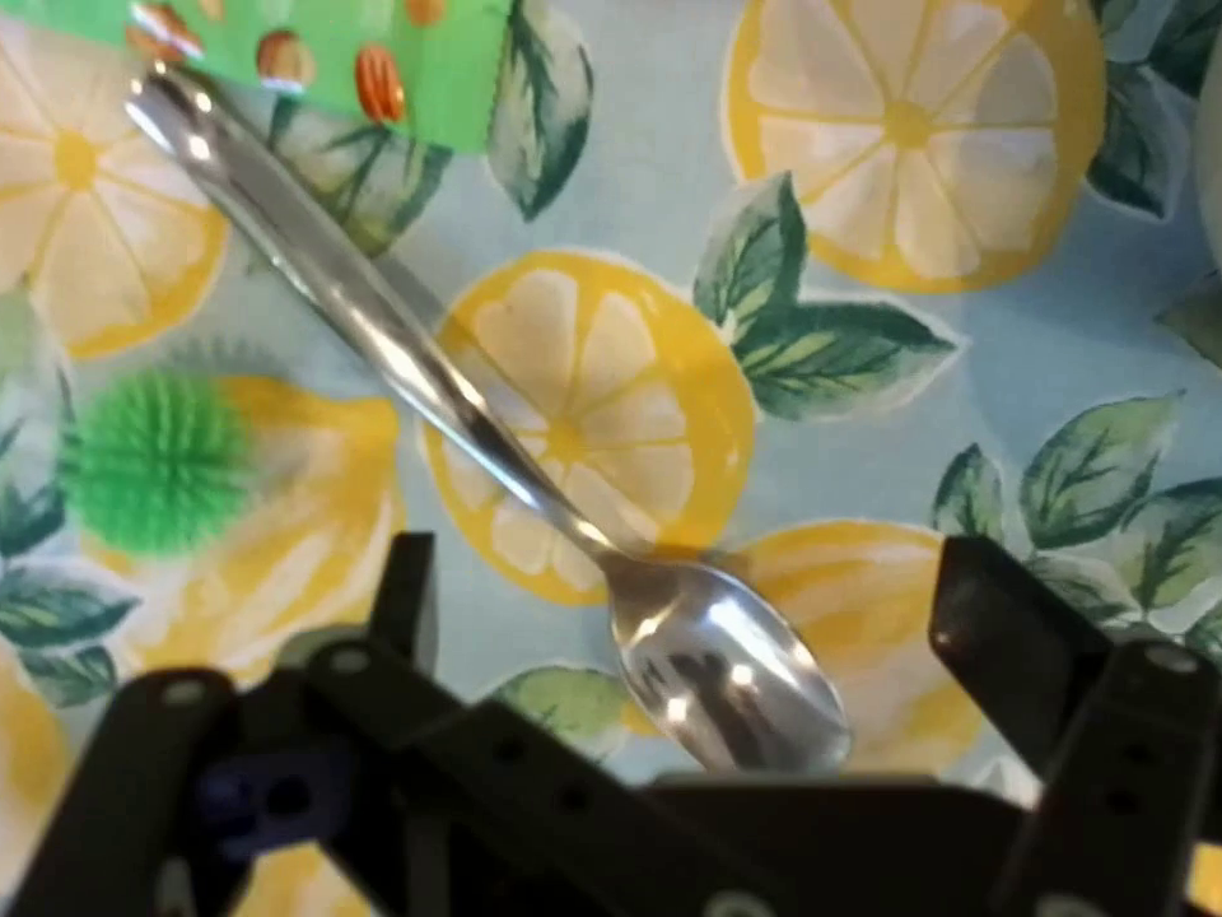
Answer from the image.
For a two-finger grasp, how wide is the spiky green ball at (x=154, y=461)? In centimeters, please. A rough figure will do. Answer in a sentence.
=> The true width of the spiky green ball at (x=154, y=461) is 4 centimeters.
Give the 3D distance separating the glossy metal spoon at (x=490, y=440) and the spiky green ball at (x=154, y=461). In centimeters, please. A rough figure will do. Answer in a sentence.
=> The real-world distance between the glossy metal spoon at (x=490, y=440) and the spiky green ball at (x=154, y=461) is approximately 8 centimeters.
